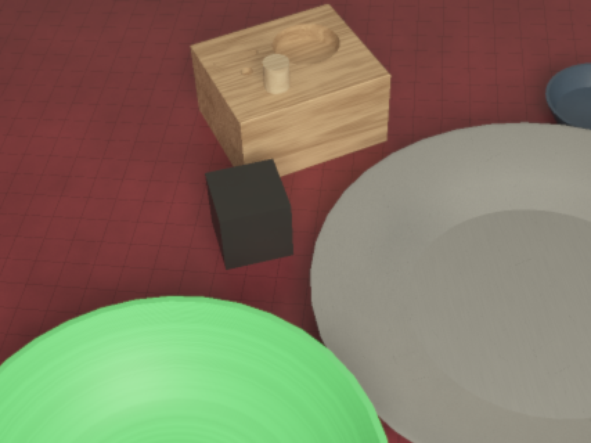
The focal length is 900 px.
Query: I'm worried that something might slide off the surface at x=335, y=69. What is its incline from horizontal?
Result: 0°
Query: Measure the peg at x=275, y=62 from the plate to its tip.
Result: 1.6 cm
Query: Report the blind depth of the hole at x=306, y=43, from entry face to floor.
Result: 1.1 cm
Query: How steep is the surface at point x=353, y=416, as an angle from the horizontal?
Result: 61°
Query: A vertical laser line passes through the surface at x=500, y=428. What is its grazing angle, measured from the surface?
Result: 70°
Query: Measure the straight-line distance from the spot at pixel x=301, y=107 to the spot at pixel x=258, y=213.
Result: 7.6 cm
